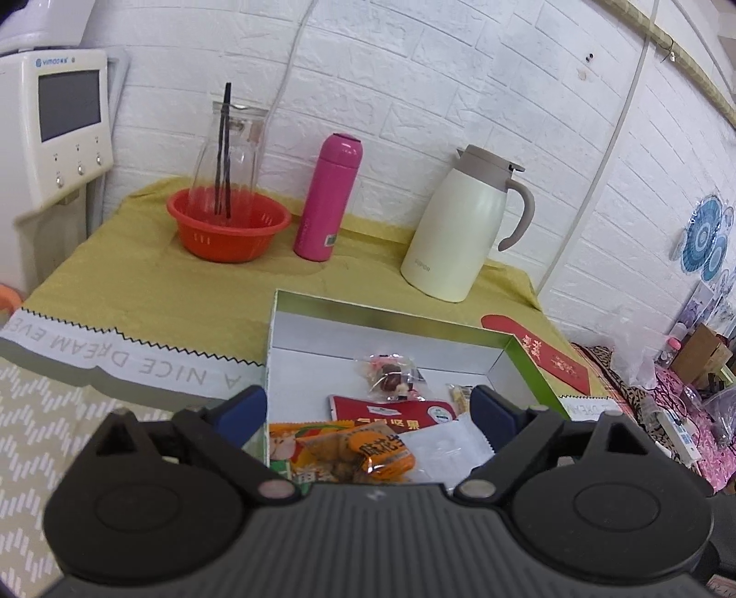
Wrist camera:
- Taking horizontal pixel position as a number rising toward the right, does the cream jug @ (453, 239) score lower than the pink bottle @ (341, 154)?
- no
- A tool is carried from the cream jug @ (453, 239) straight over to the pink bottle @ (341, 154). Does it head right or left in the picture?
- left
- Poking the orange bowl @ (210, 241) so it moves away from the image's vertical centre line: right or left side?
- right
